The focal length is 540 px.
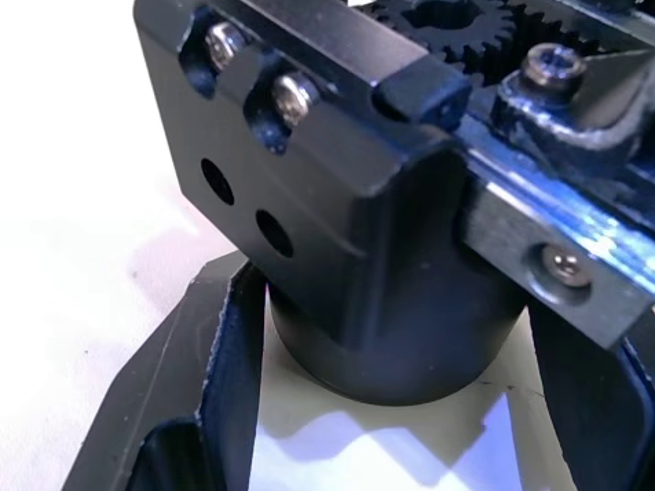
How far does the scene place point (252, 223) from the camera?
0.218 ft

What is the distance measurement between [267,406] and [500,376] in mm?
42

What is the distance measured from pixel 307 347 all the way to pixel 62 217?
6.4cm

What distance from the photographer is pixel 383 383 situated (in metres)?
0.085

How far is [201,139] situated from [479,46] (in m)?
0.035

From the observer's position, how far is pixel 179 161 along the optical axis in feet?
0.243

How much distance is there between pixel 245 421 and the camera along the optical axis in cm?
7.4

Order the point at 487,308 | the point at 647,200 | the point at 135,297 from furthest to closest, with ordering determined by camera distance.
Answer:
the point at 135,297
the point at 487,308
the point at 647,200

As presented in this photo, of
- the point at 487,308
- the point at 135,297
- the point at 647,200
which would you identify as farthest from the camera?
the point at 135,297

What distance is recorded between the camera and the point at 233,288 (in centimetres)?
7.5

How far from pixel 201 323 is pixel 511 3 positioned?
56 millimetres

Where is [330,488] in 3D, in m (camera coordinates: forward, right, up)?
(0.088, 0.000, -0.039)

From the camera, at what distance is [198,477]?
0.064 m

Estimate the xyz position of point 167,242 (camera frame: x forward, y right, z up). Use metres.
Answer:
(0.113, -0.033, 0.001)

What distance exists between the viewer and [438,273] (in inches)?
2.59

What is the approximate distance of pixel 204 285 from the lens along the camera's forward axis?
0.248ft

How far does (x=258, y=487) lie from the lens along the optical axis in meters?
0.088

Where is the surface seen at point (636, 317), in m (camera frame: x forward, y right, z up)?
(0.053, 0.030, -0.007)

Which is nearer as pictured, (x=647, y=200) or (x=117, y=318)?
(x=647, y=200)

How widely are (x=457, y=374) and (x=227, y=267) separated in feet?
0.135

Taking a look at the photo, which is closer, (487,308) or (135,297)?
(487,308)

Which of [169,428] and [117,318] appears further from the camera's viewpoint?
[117,318]

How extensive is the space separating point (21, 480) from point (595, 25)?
10.2 centimetres
